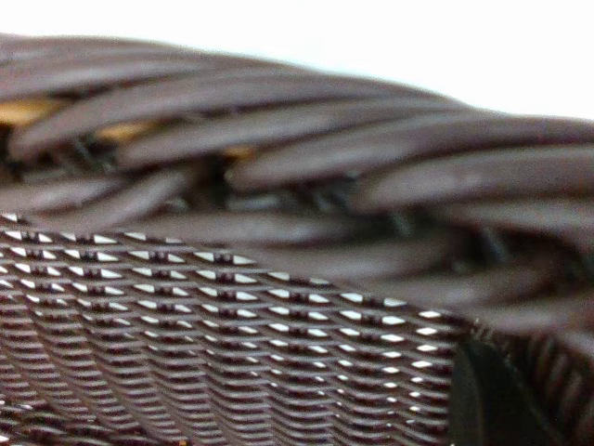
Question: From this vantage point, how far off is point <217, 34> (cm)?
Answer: 22.1 centimeters

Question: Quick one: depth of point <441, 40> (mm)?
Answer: 186 millimeters

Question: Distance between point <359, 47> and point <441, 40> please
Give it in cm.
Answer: 2.8 centimeters

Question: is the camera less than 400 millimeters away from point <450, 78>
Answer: Yes

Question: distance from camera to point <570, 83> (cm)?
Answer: 17.7 centimeters

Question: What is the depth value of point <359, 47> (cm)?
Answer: 19.8 centimeters

